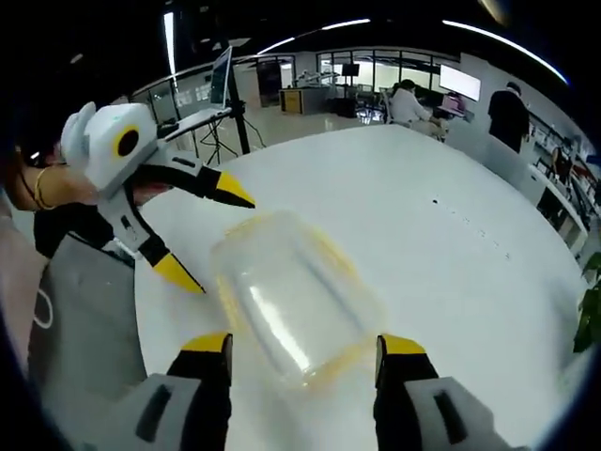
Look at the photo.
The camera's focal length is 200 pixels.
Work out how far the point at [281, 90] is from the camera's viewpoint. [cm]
Roughly 377.9cm

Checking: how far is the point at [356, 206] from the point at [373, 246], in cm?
Roughly 9.7cm

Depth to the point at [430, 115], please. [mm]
Roughly 1387mm

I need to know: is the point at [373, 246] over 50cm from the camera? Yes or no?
No

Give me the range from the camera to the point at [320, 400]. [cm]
Roughly 14.4cm

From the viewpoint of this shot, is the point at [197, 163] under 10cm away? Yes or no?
No

